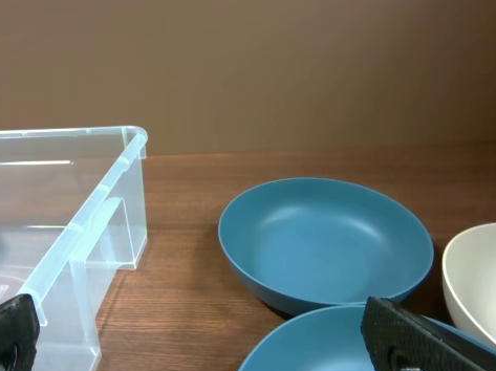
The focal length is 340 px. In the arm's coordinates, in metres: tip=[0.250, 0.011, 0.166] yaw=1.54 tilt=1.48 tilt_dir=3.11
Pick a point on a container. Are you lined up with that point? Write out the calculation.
Container: pixel (45, 183)
Spot straight below the gripper: below the image
Error right in the image ≈ -0.207 m
Error up in the image ≈ 0.296 m
Image right, in the arm's axes = (cos(yaw), sin(yaw)) = (cos(1.54), sin(1.54)) = (0.031, 1.000)
Image up, in the arm's axes = (-sin(yaw), cos(yaw)) = (-1.000, 0.031)
Move = error right × image right + error up × image up = -0.207 × (0.031, 1.000) + 0.296 × (-1.000, 0.031) = (-0.302, -0.198) m
New position = tip + move = (0.250, 0.011) + (-0.302, -0.198) = (-0.052, -0.187) m
Distance to move = √((-0.302)² + (-0.198)²) = 0.361 m
Lined up (within 0.02 m)? 0.361 ≥ 0.02, so no
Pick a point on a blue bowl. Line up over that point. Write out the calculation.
Blue bowl: pixel (327, 245)
Spot straight below the gripper: below the image
Error right in the image ≈ 0.122 m
Error up in the image ≈ 0.234 m
Image right, in the arm's axes = (cos(yaw), sin(yaw)) = (cos(1.54), sin(1.54)) = (0.031, 1.000)
Image up, in the arm's axes = (-sin(yaw), cos(yaw)) = (-1.000, 0.031)
Move = error right × image right + error up × image up = 0.122 × (0.031, 1.000) + 0.234 × (-1.000, 0.031) = (-0.230, 0.129) m
New position = tip + move = (0.250, 0.011) + (-0.230, 0.129) = (0.020, 0.140) m
Distance to move = √((-0.230)² + 0.129²) = 0.264 m
Lined up already (within 0.02 m)? 0.264 ≥ 0.02, so no
